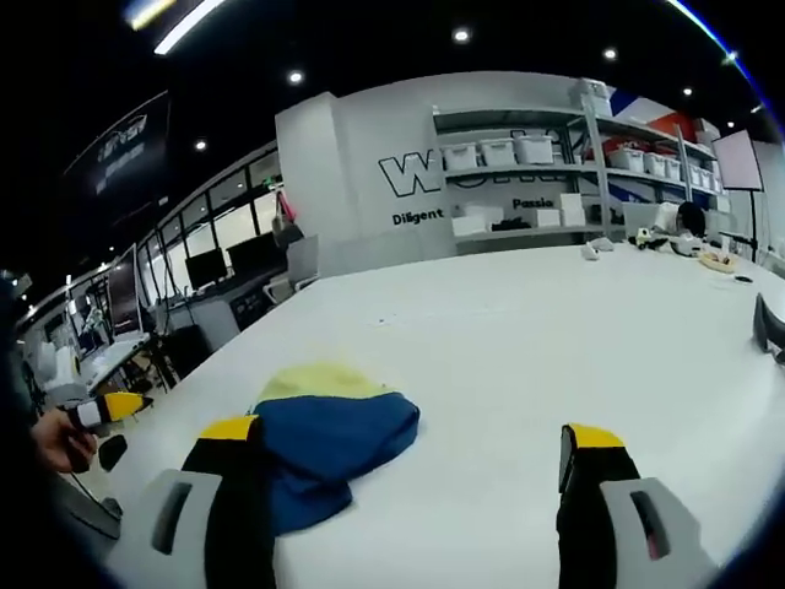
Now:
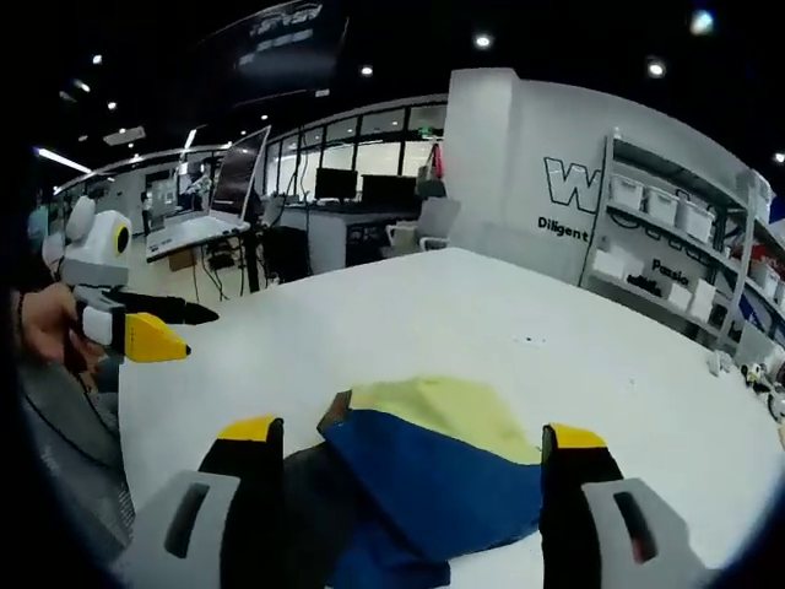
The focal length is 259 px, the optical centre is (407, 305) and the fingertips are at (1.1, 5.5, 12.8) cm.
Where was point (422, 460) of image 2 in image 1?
[284, 417]
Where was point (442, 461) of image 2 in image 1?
[298, 413]
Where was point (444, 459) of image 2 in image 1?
[299, 411]
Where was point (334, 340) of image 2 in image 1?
[238, 383]
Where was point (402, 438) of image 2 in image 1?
[271, 410]
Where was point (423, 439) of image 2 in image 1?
[283, 405]
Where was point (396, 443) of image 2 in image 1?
[268, 414]
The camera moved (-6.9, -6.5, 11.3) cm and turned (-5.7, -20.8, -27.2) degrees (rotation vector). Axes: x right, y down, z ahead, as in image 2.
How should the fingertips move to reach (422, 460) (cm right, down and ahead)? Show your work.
In image 1: (284, 417)
Lens distortion: too large to triangulate
Depth ≈ 15.1 cm
Right of the camera ≈ 1.0 cm
Down from the camera ≈ 10.4 cm
Offset = (right, down, depth) − fingertips = (1.0, 10.4, 15.1) − (1.1, 5.5, 12.8) = (-0.1, 4.9, 2.3) cm
Between the fingers? no
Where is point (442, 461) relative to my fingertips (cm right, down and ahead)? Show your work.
In image 1: (298, 413)
Lens distortion: too large to triangulate
Depth ≈ 15.3 cm
Right of the camera ≈ 2.4 cm
Down from the camera ≈ 10.7 cm
Offset = (right, down, depth) − fingertips = (2.4, 10.7, 15.3) − (1.1, 5.5, 12.8) = (1.3, 5.2, 2.5) cm
Between the fingers? no
